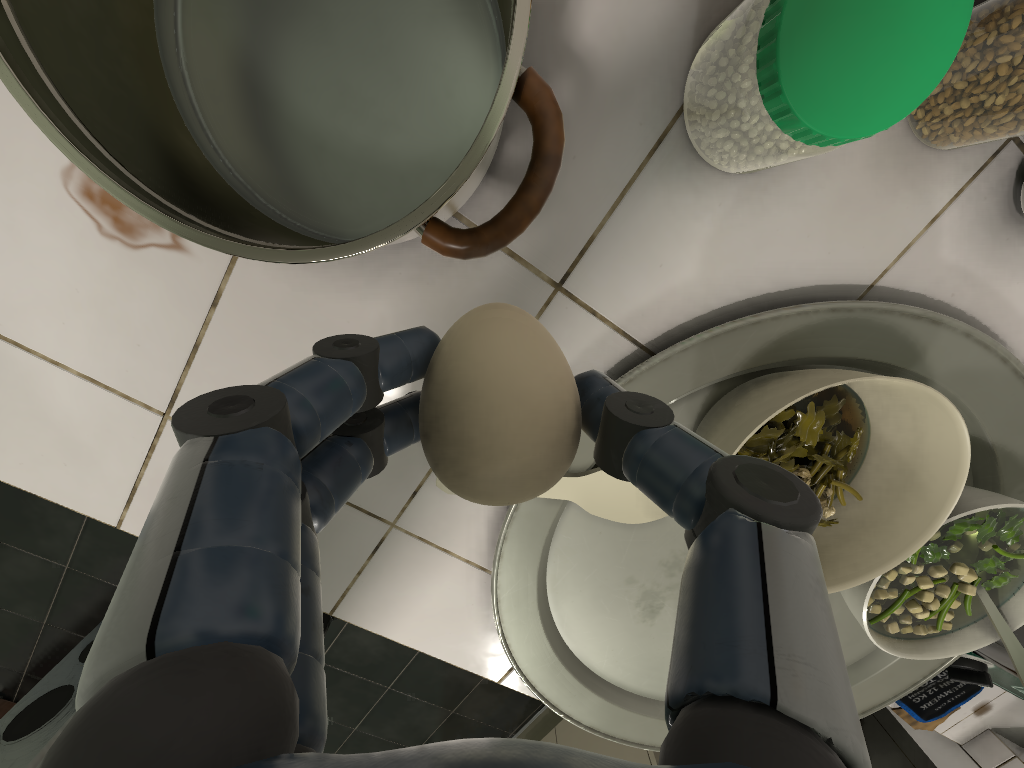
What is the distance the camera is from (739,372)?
11.91 inches

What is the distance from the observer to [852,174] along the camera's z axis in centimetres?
27.0

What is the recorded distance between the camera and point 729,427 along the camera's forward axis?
268mm

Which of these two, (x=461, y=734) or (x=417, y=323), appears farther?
(x=461, y=734)

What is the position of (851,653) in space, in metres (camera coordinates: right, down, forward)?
(0.380, 0.302, 0.437)

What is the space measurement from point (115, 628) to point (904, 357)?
43.2cm

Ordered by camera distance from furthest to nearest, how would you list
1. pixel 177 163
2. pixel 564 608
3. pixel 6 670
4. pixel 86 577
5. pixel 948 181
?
pixel 6 670
pixel 86 577
pixel 564 608
pixel 948 181
pixel 177 163

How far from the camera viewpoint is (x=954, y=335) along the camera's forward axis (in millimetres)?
292

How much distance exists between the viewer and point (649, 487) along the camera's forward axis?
3.68 inches

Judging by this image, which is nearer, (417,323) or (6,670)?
(417,323)

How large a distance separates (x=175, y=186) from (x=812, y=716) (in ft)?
0.91

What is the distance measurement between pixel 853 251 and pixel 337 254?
35.1cm

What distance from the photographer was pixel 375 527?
1.160ft

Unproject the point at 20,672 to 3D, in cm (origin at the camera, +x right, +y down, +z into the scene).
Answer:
(-185.6, 109.0, 147.4)

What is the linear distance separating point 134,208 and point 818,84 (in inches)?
11.78

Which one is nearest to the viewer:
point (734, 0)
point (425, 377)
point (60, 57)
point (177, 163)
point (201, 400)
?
point (201, 400)

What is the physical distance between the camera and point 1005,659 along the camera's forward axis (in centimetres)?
48.2

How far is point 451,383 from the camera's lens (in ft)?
0.33

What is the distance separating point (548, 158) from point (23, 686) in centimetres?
263.2

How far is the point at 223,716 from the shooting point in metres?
0.03

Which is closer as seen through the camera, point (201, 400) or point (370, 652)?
point (201, 400)

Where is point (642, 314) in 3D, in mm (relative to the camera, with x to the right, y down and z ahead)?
(99, -53, 298)

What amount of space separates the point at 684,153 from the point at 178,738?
32.6 centimetres
